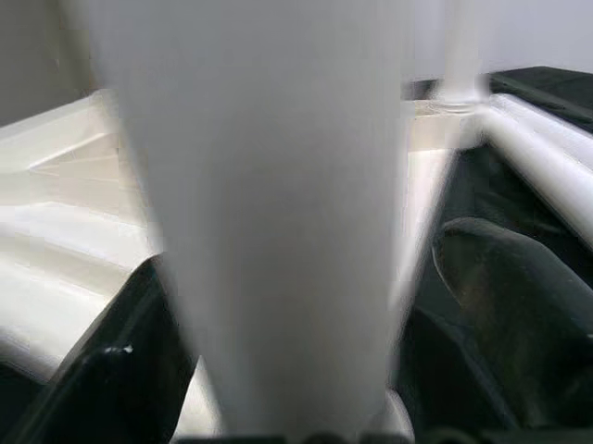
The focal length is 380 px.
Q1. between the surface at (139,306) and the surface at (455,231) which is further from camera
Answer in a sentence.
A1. When the surface at (139,306) and the surface at (455,231) are compared by camera distance, the farther is the surface at (455,231).

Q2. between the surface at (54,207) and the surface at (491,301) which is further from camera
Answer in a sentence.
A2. When the surface at (54,207) and the surface at (491,301) are compared by camera distance, the farther is the surface at (54,207).

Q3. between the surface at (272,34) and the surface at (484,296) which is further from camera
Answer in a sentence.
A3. When the surface at (272,34) and the surface at (484,296) are compared by camera distance, the farther is the surface at (484,296).

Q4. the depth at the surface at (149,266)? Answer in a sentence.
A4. The surface at (149,266) appears at a camera distance of 7.7 cm.

